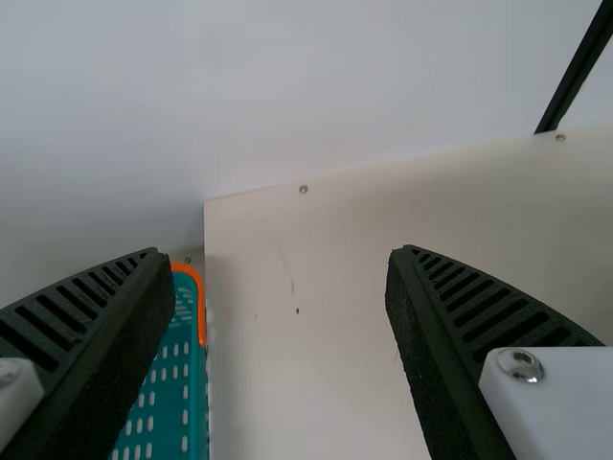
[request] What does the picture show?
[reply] Two dark ribbed gripper fingers are over a plain pale surface, with part of a perforated container at the lower left.
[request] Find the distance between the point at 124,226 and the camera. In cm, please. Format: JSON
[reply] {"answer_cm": 65.5}
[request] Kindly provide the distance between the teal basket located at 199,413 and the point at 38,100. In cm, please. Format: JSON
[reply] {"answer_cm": 41.2}
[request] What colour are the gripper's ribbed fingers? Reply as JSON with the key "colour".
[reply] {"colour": "black"}
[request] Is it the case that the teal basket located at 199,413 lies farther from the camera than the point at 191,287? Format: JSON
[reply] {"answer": false}
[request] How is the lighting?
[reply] The lighting is soft and somewhat dim, with no harsh glare.
